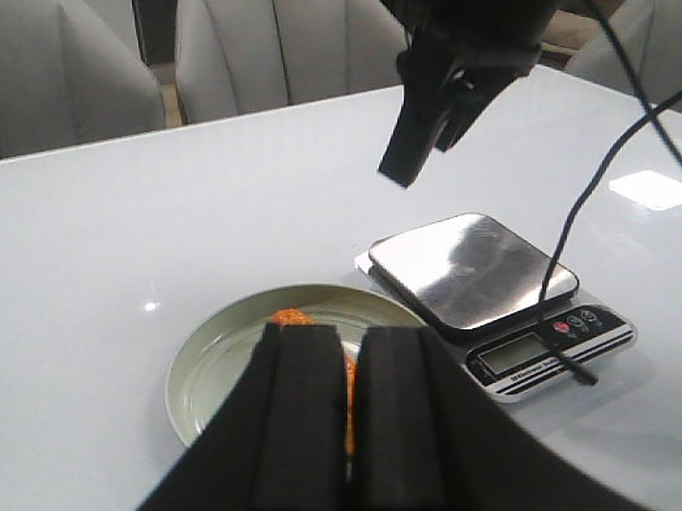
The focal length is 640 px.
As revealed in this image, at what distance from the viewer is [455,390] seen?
9.2 centimetres

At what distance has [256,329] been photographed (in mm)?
516

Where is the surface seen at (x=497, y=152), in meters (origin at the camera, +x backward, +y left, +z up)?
(-0.829, -0.204, 0.135)

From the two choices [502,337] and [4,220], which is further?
[4,220]

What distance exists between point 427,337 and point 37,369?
1.534ft

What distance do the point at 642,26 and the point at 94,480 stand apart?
1093 millimetres

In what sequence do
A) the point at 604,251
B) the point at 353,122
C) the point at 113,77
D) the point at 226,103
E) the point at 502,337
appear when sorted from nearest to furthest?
1. the point at 502,337
2. the point at 604,251
3. the point at 353,122
4. the point at 113,77
5. the point at 226,103

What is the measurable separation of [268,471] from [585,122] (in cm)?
93.7

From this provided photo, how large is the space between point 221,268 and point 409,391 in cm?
52.9

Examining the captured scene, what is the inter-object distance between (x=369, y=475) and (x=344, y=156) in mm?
756

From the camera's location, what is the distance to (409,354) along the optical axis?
10.5 cm

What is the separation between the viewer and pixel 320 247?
25.16 inches

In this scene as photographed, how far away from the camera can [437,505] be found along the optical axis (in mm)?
78

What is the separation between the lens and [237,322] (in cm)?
51.2

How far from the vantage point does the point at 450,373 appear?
0.097 m

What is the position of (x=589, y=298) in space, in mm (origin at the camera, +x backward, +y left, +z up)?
(-528, -205, -35)

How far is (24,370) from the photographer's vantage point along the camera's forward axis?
0.500 m

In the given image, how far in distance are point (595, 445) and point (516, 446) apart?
0.399 meters

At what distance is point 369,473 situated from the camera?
0.270 feet

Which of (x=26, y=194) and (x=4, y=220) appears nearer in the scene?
(x=4, y=220)

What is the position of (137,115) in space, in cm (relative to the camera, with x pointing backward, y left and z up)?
(-105.7, 33.5, 23.1)

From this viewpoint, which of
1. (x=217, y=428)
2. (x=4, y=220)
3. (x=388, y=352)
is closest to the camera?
(x=217, y=428)

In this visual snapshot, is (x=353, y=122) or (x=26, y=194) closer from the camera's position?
(x=26, y=194)
